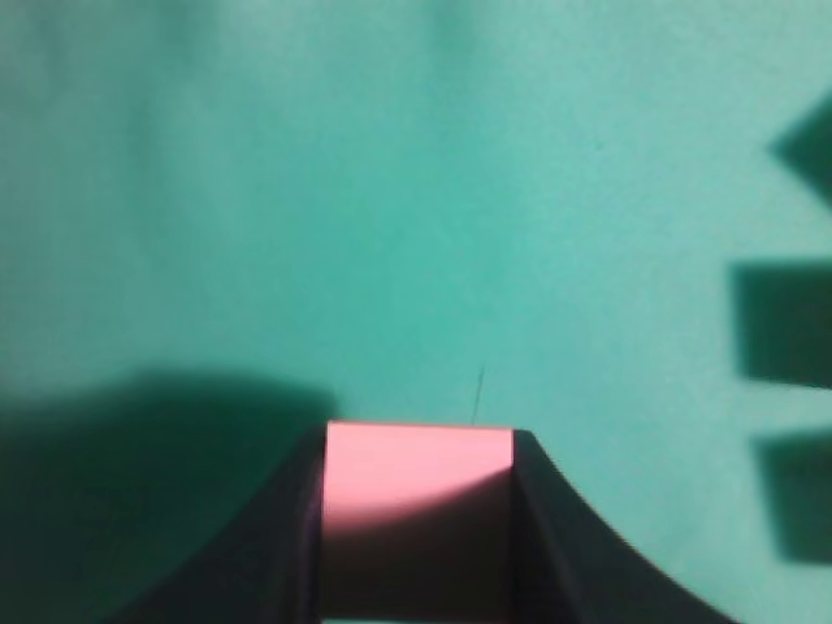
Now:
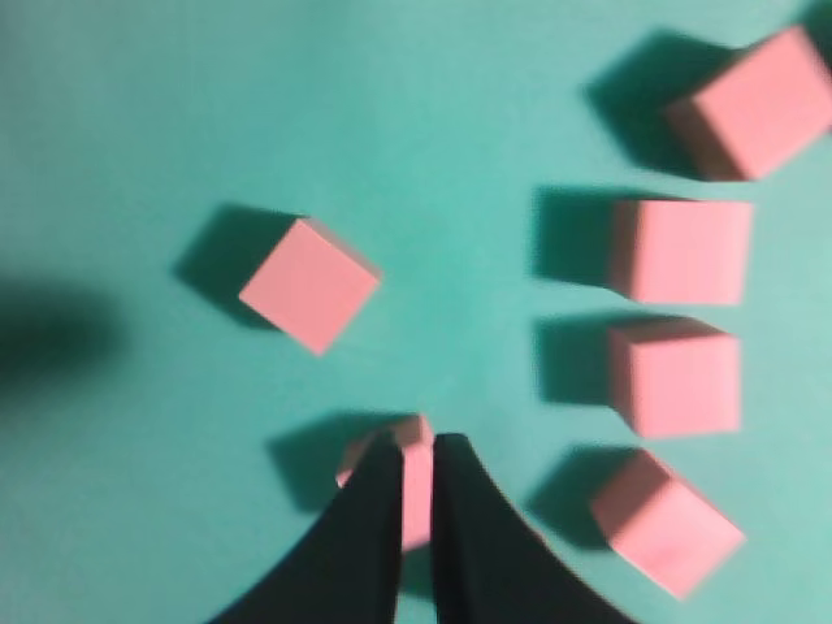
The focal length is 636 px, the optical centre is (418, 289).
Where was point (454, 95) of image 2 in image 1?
[610, 164]
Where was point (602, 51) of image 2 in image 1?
[786, 101]
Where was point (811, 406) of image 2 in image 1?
out of view
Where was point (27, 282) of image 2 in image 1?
[150, 396]
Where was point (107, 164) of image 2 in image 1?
[238, 266]
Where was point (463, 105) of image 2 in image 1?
[621, 174]
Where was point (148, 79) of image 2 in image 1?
[283, 179]
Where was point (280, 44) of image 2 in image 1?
[415, 132]
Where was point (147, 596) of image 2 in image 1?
out of view
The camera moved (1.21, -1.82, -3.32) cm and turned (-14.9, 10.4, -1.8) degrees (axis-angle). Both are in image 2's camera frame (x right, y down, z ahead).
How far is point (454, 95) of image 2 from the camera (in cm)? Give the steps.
Same point in image 1: (610, 164)
Lens distortion: small
With the camera's turn undone = (610, 164) rotated by (14.9, -10.4, 1.8) degrees = (507, -8)
Disparity in y = -8 − 95 = -103 px
Pixels from centre = -8 − 289 = -297 px
Depth = (focal length × move down − pixels from centre × move ahead) ÷ disparity = (636 × (-1.82) − (-297) × (-3.32)) ÷ (-103) = (-1157.52 − 986.04) ÷ (-103) = -2143.56 ÷ (-103) = 20.8 cm
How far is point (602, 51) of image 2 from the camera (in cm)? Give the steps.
Same point in image 1: (786, 101)
Lens distortion: small
With the camera's turn undone = (786, 101) rotated by (14.9, -10.4, 1.8) degrees = (684, -61)
Disparity in y = -61 − 51 = -112 px
Pixels from centre = -61 − 289 = -350 px
Depth = (focal length × move down − pixels from centre × move ahead) ÷ disparity = (636 × (-1.82) − (-350) × (-3.32)) ÷ (-112) = (-1157.52 − 1162) ÷ (-112) = -2319.52 ÷ (-112) = 20.7 cm
